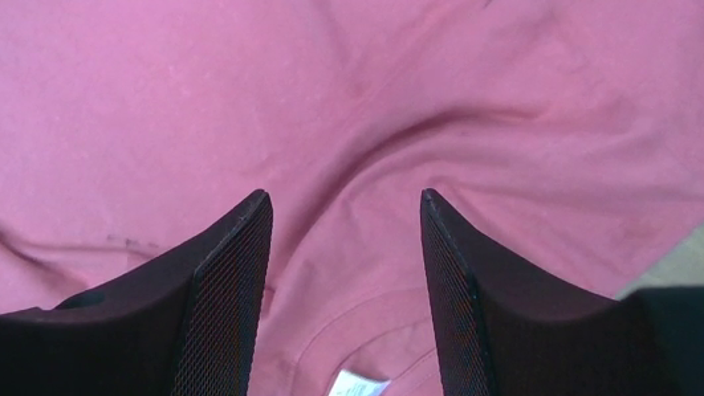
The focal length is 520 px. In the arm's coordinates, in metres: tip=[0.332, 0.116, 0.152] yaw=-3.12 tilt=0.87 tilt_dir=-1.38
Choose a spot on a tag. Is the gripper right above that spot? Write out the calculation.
Tag: pixel (353, 395)
Going straight down, the gripper lands at: (403, 165)
Error right in the image ≈ -0.029 m
Error up in the image ≈ -0.124 m
Image right, in the arm's axes = (cos(yaw), sin(yaw)) = (cos(-3.12), sin(-3.12)) = (-1.000, -0.022)
Image up, in the arm's axes = (-sin(yaw), cos(yaw)) = (0.022, -1.000)
Move = error right × image right + error up × image up = -0.029 × (-1.000, -0.022) + (-0.124) × (0.022, -1.000) = (0.026, 0.125) m
Target = tip + move = (0.332, 0.116) + (0.026, 0.125) = (0.358, 0.241) m
Distance to move = √(0.026² + 0.125²) = 0.128 m
Lined up (within 0.02 m)? 0.128 ≥ 0.02, so no
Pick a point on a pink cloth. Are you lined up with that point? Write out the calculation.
Pink cloth: pixel (341, 11)
Going straight down, the gripper lands at: (403, 165)
Error right in the image ≈ -0.033 m
Error up in the image ≈ 0.084 m
Image right, in the arm's axes = (cos(yaw), sin(yaw)) = (cos(-3.12), sin(-3.12)) = (-1.000, -0.022)
Image up, in the arm's axes = (-sin(yaw), cos(yaw)) = (0.022, -1.000)
Move = error right × image right + error up × image up = -0.033 × (-1.000, -0.022) + 0.084 × (0.022, -1.000) = (0.035, -0.083) m
Target = tip + move = (0.332, 0.116) + (0.035, -0.083) = (0.367, 0.033) m
Distance to move = √(0.035² + (-0.083)²) = 0.090 m
Lined up (within 0.02 m)? 0.090 ≥ 0.02, so no
